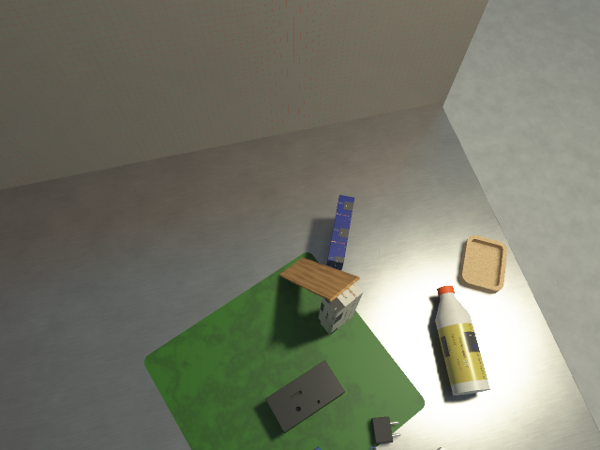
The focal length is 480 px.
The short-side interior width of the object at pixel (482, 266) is 62 mm.
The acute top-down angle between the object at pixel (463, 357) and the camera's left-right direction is 84 degrees.
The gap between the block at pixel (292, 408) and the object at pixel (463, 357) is 184 mm.
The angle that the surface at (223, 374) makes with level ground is 0 degrees.
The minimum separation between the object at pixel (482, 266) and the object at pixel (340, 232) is 229 mm.
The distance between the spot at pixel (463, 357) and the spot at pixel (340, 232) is 297 mm.
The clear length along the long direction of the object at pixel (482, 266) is 88 mm.
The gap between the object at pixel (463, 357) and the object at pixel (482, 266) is 34 mm.
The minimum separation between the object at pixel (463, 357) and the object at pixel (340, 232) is 181 mm.
